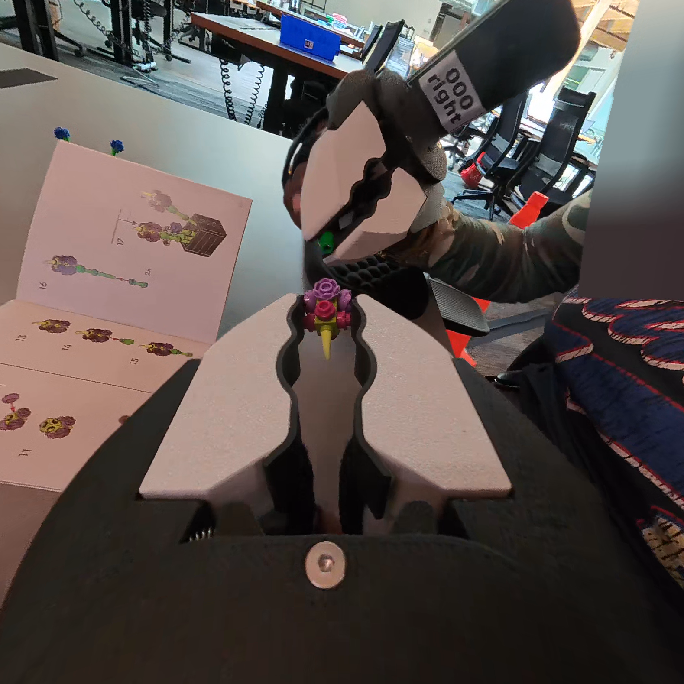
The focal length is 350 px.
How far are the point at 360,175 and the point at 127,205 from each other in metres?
0.15

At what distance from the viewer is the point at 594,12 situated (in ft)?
15.50

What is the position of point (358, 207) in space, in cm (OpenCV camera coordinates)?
(0.8, -7.0, 17.6)

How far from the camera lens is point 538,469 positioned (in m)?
0.07

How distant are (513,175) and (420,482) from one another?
3030 mm

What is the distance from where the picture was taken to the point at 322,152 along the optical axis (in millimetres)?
154

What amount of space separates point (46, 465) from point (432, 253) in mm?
301

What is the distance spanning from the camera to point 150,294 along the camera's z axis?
216 millimetres

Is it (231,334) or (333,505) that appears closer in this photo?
(231,334)

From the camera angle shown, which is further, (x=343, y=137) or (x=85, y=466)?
(x=343, y=137)

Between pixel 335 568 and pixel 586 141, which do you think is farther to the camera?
pixel 586 141

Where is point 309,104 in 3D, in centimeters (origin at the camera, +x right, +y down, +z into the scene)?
(-18.8, -133.8, 187.1)

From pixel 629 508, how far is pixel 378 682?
22.4 centimetres

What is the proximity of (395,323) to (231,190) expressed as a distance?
14.99 inches

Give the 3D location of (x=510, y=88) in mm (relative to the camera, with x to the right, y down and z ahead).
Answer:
(93, -142, 190)

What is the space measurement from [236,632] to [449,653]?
0.03 m

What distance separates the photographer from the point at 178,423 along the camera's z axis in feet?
0.25

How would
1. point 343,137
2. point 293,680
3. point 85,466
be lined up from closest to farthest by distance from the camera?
1. point 293,680
2. point 85,466
3. point 343,137

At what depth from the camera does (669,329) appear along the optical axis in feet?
0.67

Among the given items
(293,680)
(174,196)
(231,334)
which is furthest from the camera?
(174,196)

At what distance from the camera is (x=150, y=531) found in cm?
5.7

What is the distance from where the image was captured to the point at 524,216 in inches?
42.65

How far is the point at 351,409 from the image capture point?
0.757 ft
